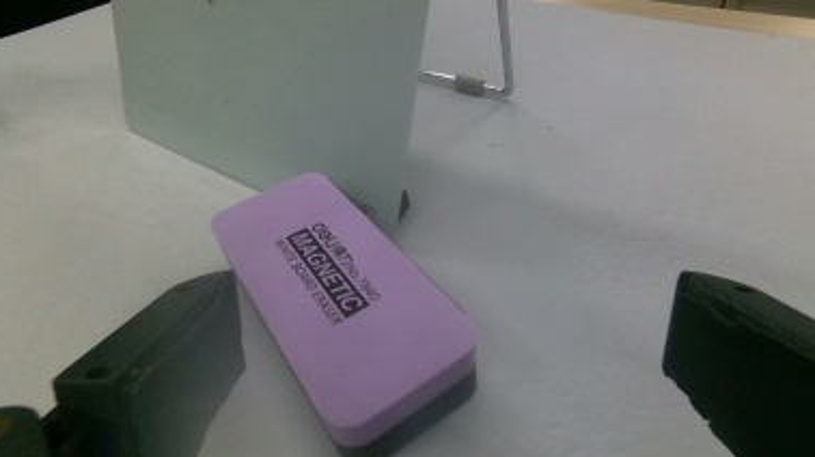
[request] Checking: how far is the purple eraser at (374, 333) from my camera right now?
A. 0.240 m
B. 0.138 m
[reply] B.
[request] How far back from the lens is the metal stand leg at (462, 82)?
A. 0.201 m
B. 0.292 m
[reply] B.
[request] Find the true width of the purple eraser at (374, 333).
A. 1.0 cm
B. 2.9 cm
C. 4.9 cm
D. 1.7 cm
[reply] C.
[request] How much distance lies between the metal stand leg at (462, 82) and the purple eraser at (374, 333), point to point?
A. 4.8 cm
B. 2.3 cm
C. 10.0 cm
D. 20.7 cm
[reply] D.
